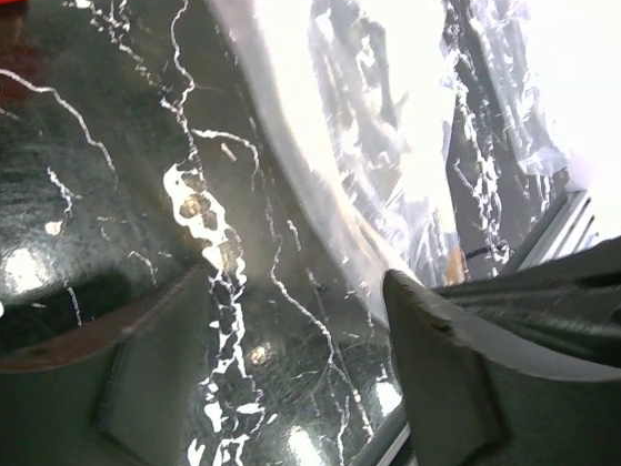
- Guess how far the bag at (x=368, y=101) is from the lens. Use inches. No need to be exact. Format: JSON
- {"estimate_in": 12}
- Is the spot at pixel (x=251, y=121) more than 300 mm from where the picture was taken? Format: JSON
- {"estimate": false}
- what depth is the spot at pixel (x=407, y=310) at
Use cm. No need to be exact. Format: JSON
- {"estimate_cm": 13}
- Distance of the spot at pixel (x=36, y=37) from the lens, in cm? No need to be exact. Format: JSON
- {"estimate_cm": 16}
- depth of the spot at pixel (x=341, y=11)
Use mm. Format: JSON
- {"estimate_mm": 296}
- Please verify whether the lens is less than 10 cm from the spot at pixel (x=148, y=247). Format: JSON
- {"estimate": false}
